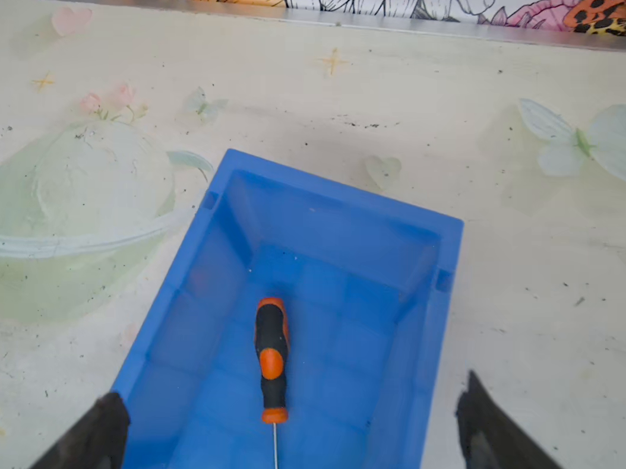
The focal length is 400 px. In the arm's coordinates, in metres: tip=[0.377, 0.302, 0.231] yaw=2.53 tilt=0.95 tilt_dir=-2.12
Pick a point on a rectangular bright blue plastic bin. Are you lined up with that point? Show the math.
Rectangular bright blue plastic bin: pixel (357, 255)
Spot straight below the gripper: (315, 405)
Gap right in the picture: about 0.035 m
Gap up in the picture: about 0.093 m
Picture right, in the arm's axes = (cos(yaw), sin(yaw)) = (cos(2.53), sin(2.53)) = (-0.819, 0.574)
Picture up, in the arm's axes = (-sin(yaw), cos(yaw)) = (-0.574, -0.819)
Move = gap right * picture right + gap up * picture up = 0.035 * (-0.819, 0.574) + 0.093 * (-0.574, -0.819) = (-0.082, -0.056) m
Target = tip + move = (0.377, 0.302) + (-0.082, -0.056) = (0.295, 0.246) m
Length of the move = sqrt((-0.082)^2 + (-0.056)^2) = 0.099 m
Lined up (within 0.02 m)? 0.099 >= 0.02, so no
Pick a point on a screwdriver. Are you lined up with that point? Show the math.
Screwdriver: pixel (269, 311)
Spot straight below the gripper: (315, 405)
Gap right in the picture: about -0.032 m
Gap up in the picture: about 0.059 m
Picture right, in the arm's axes = (cos(yaw), sin(yaw)) = (cos(2.53), sin(2.53)) = (-0.819, 0.574)
Picture up, in the arm's axes = (-sin(yaw), cos(yaw)) = (-0.574, -0.819)
Move = gap right * picture right + gap up * picture up = -0.032 * (-0.819, 0.574) + 0.059 * (-0.574, -0.819) = (-0.008, -0.067) m
Target = tip + move = (0.377, 0.302) + (-0.008, -0.067) = (0.369, 0.235) m
Length of the move = sqrt((-0.008)^2 + (-0.067)^2) = 0.067 m
Lined up (within 0.02 m)? 0.067 >= 0.02, so no
